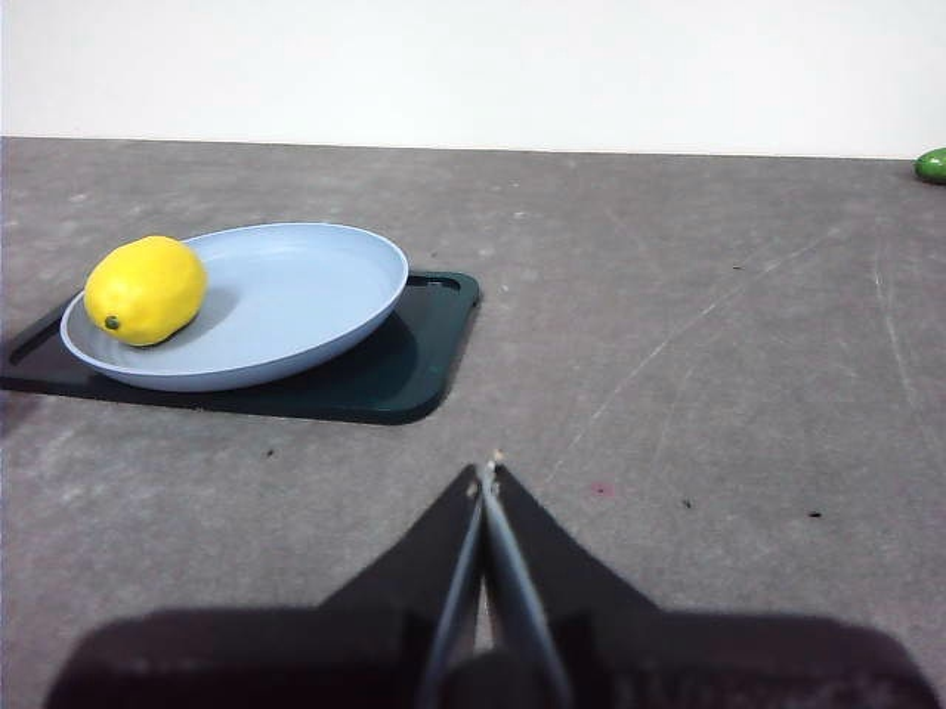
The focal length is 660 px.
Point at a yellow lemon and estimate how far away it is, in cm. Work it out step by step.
Pixel: (145, 288)
Endpoints: (98, 326), (195, 254)
Size in the image = sqrt((195 - 98)^2 + (326 - 254)^2) = 121 px
Physical size: about 6.8 cm
Depth = focal length * physical size / size in the image = 660 * 6.8 / 121 = 37.1 cm
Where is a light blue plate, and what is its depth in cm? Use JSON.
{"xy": [305, 294], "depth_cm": 43.7}
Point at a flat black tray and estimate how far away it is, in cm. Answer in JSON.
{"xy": [408, 356], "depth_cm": 38.2}
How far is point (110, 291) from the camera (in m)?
0.36
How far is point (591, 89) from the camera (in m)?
0.70
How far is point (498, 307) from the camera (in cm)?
44.2
